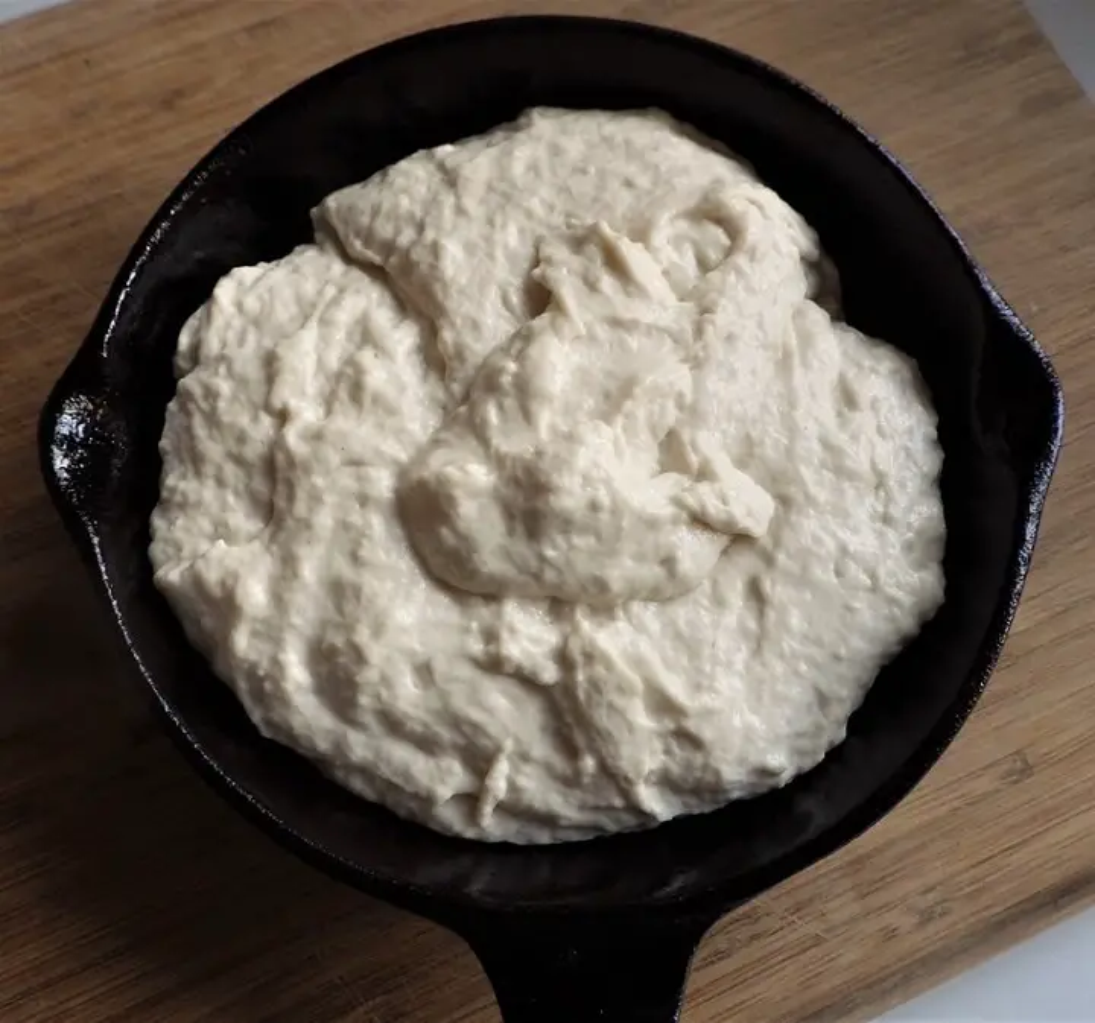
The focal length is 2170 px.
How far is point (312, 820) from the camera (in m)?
0.44
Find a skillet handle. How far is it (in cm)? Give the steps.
Position in the image: (589, 970)
Edge pixels: (479, 961), (686, 970)
Apparent size = √((686 − 479)² + (970 − 961)²) = 207 px
Actual size ≈ 4.1 cm
Depth = focal length × actual size / apparent size = 2170 × 4.1 / 207 = 43.0 cm
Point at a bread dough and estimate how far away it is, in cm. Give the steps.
Position in the image: (546, 487)
Edge pixels: (163, 462), (942, 511)
Apparent size = √((942 − 163)² + (511 − 462)²) = 781 px
Actual size ≈ 15.8 cm
Depth = focal length × actual size / apparent size = 2170 × 15.8 / 781 = 43.9 cm
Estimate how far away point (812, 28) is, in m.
0.55
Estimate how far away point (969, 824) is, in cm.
50.3
